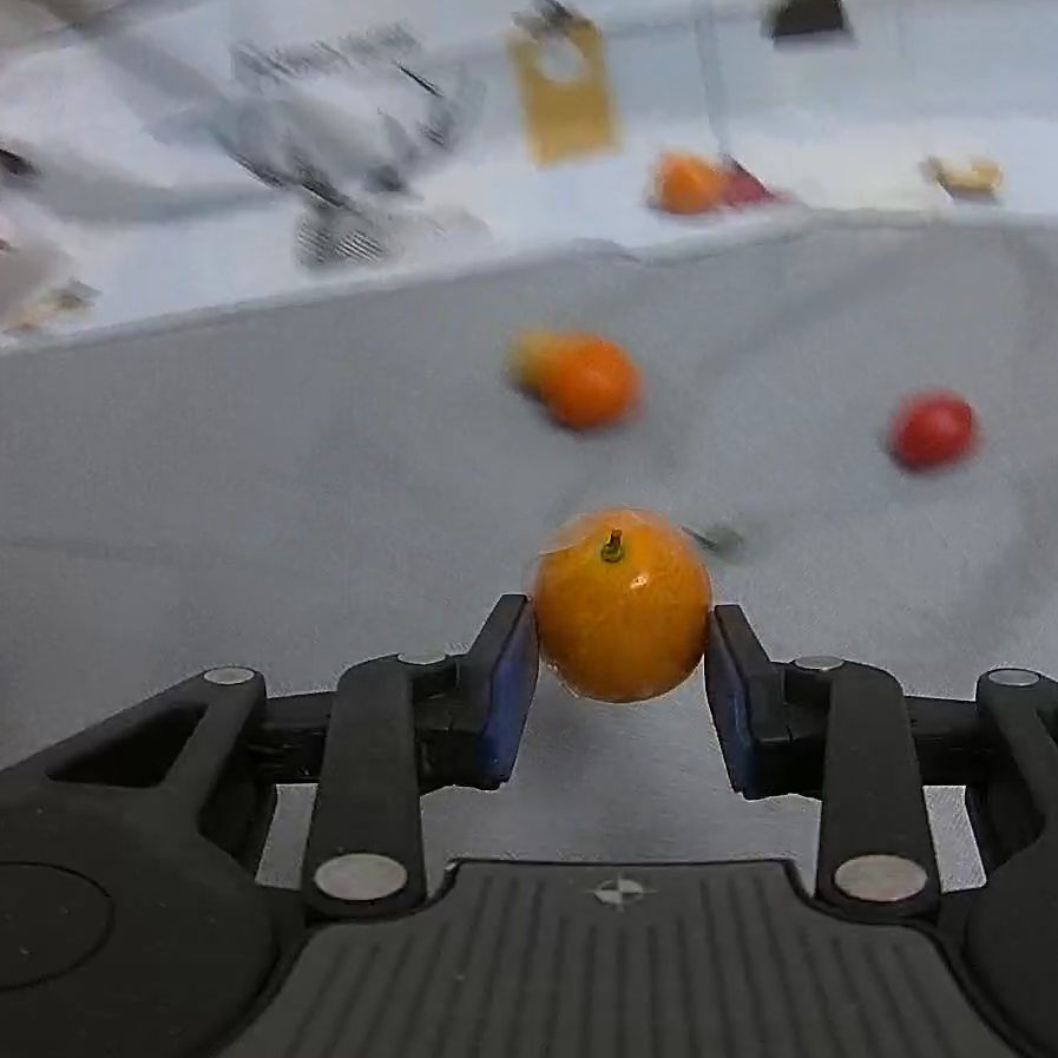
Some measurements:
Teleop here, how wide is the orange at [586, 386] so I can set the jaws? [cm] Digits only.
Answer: 4.1
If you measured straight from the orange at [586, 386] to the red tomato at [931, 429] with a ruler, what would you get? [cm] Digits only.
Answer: 13.4
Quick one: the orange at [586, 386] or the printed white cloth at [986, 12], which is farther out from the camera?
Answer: printed white cloth
